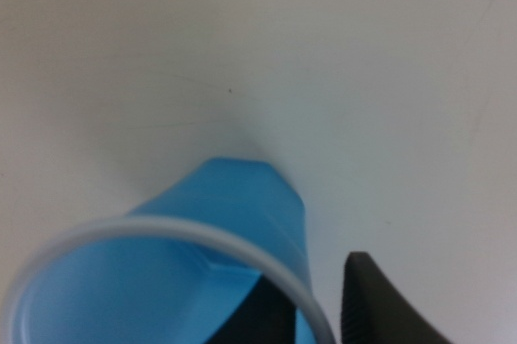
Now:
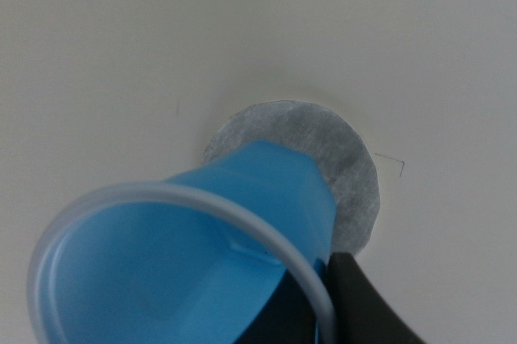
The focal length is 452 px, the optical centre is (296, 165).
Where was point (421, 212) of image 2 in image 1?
out of view
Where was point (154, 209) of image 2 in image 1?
moved
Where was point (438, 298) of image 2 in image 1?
out of view
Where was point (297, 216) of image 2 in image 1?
moved
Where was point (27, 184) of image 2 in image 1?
out of view
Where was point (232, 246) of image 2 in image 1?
moved
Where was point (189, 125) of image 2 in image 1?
out of view
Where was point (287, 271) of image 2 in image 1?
on the gripper
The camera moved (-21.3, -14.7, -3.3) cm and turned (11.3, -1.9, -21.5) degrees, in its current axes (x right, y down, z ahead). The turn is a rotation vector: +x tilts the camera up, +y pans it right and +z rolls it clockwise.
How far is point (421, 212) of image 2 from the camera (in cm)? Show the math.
In image 1: out of view, so can't triangulate
Depth ≈ 21.9 cm
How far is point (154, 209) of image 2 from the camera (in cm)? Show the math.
In image 1: it moved, so can't triangulate
Depth ≈ 17.2 cm
